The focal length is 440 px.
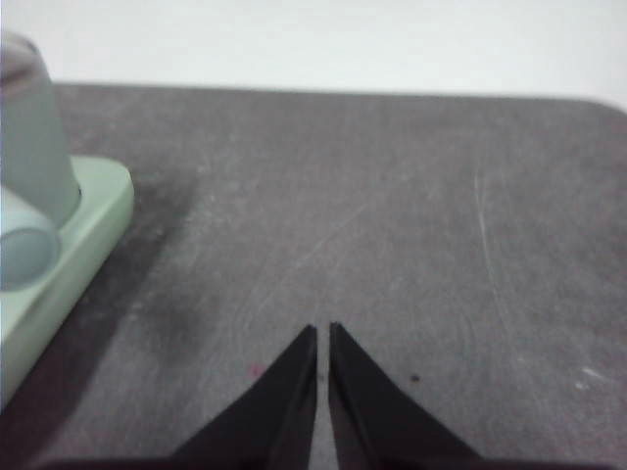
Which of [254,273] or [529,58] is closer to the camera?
[254,273]

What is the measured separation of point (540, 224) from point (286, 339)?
9.79 inches

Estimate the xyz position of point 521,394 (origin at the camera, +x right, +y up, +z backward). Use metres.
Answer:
(0.109, -0.088, -0.242)

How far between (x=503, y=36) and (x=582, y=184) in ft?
0.985

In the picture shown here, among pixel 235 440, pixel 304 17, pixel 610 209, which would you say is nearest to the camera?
pixel 235 440

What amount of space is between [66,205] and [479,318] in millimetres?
267

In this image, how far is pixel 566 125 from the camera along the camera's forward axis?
58.2cm

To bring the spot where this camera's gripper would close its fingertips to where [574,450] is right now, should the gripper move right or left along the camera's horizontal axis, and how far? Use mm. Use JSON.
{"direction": "right", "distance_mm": 123}

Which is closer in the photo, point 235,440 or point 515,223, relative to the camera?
point 235,440

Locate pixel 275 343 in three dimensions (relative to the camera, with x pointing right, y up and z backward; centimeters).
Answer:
(-2.7, -6.6, -26.6)

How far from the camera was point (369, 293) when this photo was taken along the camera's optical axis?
305mm

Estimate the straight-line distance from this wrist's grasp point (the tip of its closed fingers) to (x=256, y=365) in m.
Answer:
0.142

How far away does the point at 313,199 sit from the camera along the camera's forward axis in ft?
1.340

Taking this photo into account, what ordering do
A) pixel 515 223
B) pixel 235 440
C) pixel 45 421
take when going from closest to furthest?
pixel 235 440, pixel 45 421, pixel 515 223

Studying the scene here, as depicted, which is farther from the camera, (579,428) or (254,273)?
(254,273)

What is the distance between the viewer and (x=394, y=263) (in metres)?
0.332

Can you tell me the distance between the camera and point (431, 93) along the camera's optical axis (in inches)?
26.88

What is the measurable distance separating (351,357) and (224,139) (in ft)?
1.489

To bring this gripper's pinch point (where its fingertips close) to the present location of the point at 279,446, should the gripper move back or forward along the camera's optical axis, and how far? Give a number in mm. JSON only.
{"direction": "back", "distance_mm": 52}

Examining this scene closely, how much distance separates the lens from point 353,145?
1.682 feet

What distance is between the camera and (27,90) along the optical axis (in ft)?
0.745

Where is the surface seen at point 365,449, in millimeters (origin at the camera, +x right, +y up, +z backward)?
(7, -36, -74)

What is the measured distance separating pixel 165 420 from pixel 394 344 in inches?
5.26

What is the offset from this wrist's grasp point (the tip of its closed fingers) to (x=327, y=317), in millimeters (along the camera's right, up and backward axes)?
(3, -25, -162)

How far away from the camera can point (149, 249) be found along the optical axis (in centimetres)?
33.8

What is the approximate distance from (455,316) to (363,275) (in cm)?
6.9

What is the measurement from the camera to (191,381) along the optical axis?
24.2cm
